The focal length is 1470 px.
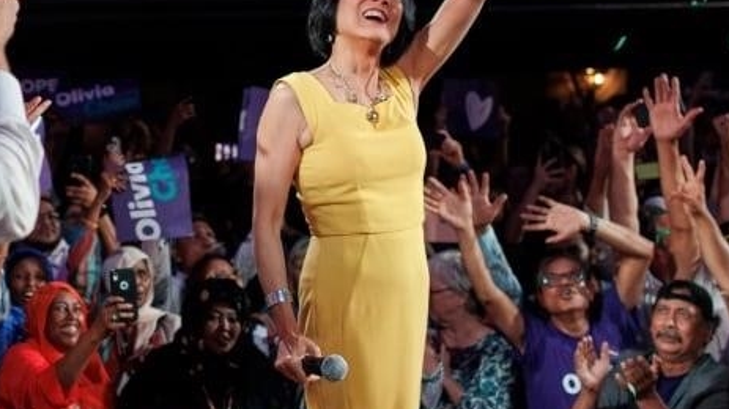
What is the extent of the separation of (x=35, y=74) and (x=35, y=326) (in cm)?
410

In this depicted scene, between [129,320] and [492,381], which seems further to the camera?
[492,381]

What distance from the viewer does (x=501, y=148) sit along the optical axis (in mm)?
9011

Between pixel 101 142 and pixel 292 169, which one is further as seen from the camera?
pixel 101 142

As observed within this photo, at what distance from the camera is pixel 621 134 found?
551cm

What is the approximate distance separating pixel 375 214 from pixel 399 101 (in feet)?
0.99

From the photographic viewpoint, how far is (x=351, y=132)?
347cm

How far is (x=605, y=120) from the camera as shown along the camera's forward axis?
911 cm

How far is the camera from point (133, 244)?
6.99 meters

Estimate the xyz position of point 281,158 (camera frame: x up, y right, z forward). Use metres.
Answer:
(0.11, -0.20, 3.46)

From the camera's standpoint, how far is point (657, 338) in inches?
198

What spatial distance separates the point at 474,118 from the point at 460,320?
298 centimetres

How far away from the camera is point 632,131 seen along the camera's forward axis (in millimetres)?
5495

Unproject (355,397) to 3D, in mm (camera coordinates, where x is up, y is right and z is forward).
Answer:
(-450, -22, 3426)

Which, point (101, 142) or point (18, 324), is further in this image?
point (101, 142)

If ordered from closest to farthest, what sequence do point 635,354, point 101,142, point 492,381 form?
point 635,354 → point 492,381 → point 101,142

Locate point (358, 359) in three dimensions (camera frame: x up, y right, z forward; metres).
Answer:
(-0.36, -0.01, 3.43)

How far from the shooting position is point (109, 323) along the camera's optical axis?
4923mm

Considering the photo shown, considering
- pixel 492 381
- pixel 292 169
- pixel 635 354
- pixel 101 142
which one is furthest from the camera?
pixel 101 142

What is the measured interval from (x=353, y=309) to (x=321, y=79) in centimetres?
56

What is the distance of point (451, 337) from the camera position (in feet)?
20.1

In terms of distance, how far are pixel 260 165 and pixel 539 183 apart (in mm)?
4567

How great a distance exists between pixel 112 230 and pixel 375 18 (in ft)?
12.0
